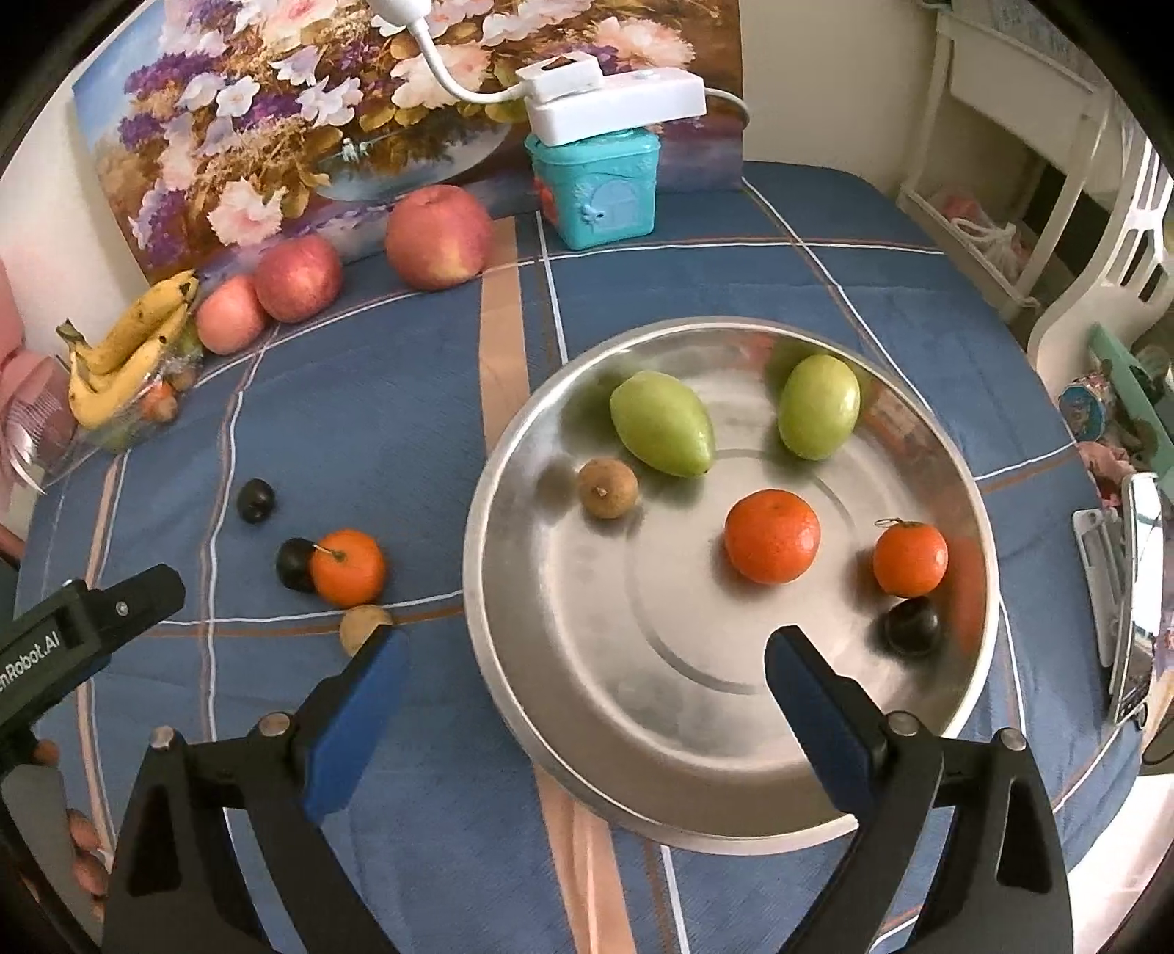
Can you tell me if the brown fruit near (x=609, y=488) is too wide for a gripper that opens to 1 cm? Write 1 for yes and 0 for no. 1
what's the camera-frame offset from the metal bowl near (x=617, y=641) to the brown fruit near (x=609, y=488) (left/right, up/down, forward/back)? 0.3 cm left; 6.0 cm up; 0.5 cm forward
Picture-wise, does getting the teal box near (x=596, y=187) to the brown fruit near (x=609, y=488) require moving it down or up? down
